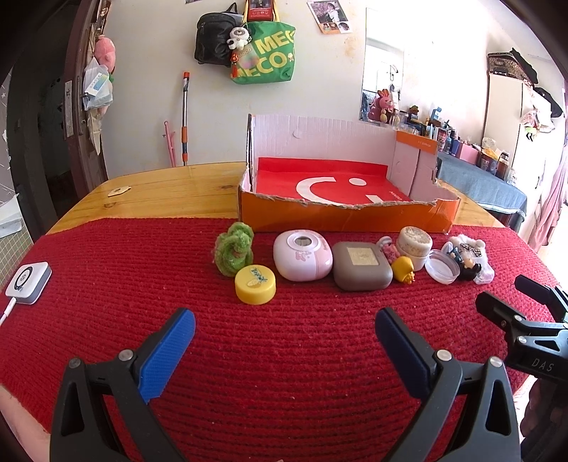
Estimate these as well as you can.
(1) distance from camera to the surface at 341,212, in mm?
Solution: The depth is 194 millimetres.
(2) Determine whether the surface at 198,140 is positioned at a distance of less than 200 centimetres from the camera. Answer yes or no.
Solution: yes
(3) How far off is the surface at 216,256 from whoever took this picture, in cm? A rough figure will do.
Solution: It's roughly 16 centimetres from the lens.
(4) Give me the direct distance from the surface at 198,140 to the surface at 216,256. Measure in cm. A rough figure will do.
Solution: About 125 centimetres.
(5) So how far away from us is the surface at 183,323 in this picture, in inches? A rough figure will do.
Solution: 4 inches, roughly.
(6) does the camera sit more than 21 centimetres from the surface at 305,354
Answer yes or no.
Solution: no
